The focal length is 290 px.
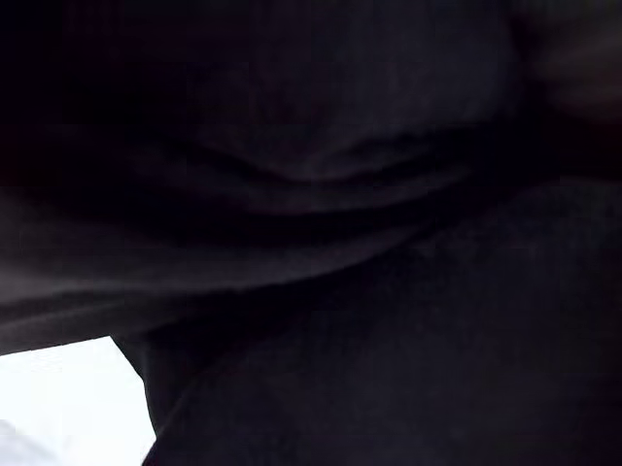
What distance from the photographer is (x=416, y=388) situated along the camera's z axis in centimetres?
6.7

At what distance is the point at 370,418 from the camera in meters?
0.077

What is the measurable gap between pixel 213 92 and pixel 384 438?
3.61 inches

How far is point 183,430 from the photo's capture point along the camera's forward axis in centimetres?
6.5

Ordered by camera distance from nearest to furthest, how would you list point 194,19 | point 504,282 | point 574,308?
point 194,19 → point 574,308 → point 504,282

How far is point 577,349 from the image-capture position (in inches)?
2.37

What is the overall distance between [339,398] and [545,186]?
8.1cm

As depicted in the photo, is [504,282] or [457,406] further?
[504,282]

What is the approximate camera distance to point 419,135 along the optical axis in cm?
6.8

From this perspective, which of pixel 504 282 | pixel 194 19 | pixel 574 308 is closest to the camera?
pixel 194 19

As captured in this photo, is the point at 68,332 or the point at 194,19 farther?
the point at 68,332

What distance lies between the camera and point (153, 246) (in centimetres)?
5.7

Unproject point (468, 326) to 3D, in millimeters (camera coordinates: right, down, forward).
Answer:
(34, 20, 68)

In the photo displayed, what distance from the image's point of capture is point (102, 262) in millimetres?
53

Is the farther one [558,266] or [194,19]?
[558,266]

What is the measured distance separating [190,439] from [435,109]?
90 millimetres

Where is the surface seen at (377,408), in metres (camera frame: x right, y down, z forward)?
(0.015, 0.045, 0.078)

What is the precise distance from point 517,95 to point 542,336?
2.11 inches

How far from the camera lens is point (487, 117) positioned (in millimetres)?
69

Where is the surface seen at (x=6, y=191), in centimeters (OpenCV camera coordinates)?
(-4.8, -0.7, 4.4)

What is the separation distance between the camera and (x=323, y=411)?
79 millimetres

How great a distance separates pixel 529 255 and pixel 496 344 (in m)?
0.036

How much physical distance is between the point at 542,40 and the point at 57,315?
0.115m
